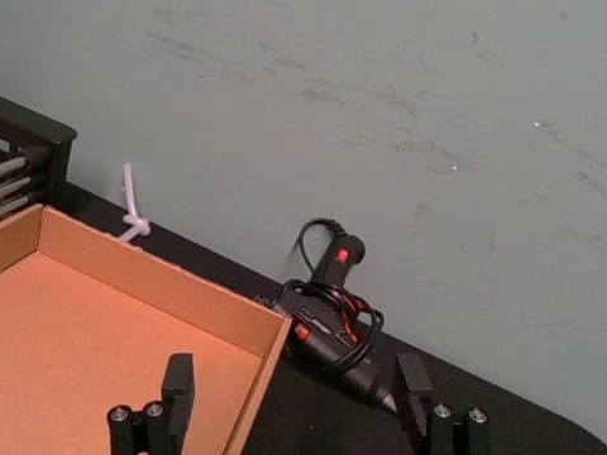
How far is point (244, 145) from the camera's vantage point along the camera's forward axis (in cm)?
41.7

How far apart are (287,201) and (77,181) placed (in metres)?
0.210

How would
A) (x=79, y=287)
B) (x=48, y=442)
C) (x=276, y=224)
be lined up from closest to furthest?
(x=48, y=442) < (x=79, y=287) < (x=276, y=224)

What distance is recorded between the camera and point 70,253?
35.8 cm

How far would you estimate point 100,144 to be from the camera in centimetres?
44.8

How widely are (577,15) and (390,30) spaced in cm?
12.1

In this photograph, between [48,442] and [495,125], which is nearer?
[48,442]

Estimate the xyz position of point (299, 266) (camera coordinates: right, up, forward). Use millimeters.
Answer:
(-4, -34, 450)

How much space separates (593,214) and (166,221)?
354 millimetres

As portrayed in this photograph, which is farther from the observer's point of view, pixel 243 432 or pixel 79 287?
pixel 79 287

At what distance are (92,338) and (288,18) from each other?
10.50 inches

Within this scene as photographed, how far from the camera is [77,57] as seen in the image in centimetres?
42.2

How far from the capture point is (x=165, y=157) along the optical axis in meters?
0.437

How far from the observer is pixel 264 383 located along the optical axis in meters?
0.282

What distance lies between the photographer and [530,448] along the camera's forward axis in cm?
38.0

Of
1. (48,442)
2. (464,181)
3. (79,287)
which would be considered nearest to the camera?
(48,442)

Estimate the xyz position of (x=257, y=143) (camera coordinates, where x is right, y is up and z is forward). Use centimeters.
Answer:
(-3.9, 7.0, 41.4)

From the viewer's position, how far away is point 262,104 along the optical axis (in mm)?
400

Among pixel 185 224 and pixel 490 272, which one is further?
pixel 185 224

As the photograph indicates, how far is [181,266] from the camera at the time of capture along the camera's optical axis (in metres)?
0.418

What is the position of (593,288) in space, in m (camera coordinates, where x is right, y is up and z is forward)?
(0.226, -0.048, 0.398)

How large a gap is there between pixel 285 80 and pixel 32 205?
211mm

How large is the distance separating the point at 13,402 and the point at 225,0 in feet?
1.012
